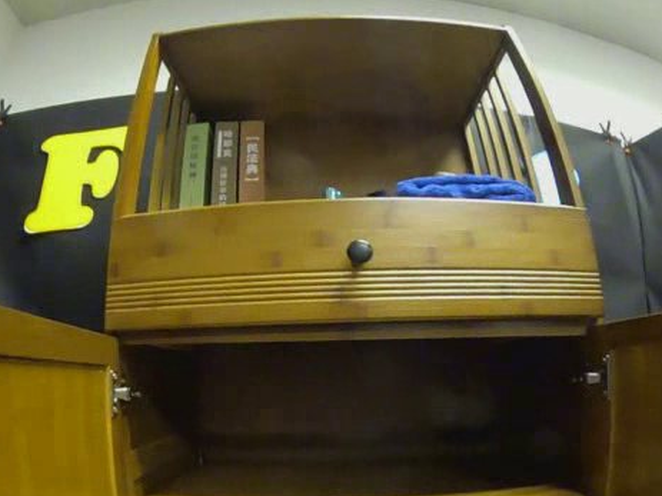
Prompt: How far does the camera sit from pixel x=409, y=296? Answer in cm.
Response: 16.9 centimetres.

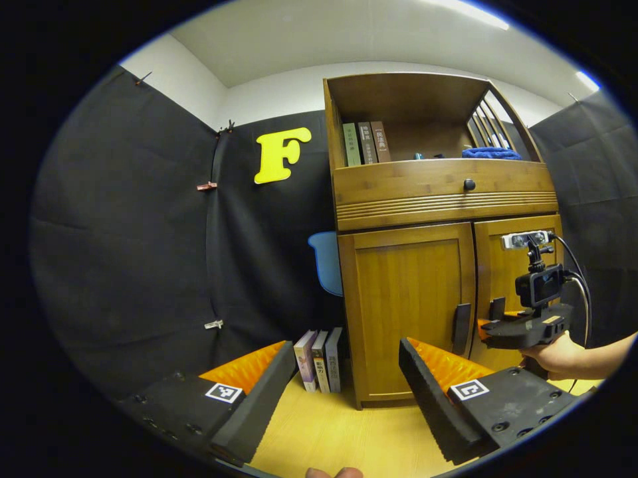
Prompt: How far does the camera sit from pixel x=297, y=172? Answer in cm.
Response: 93.3 centimetres.

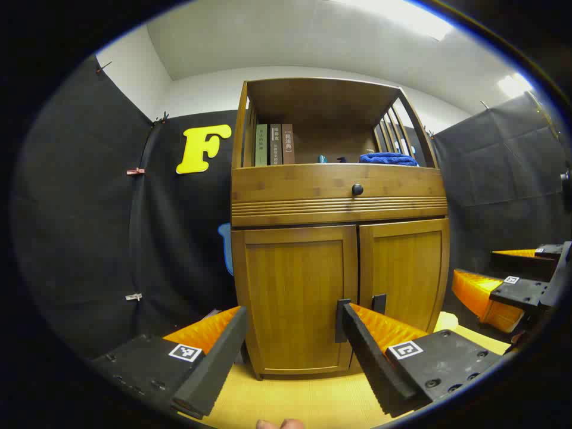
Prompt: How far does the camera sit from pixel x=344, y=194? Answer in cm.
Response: 41.8 centimetres.

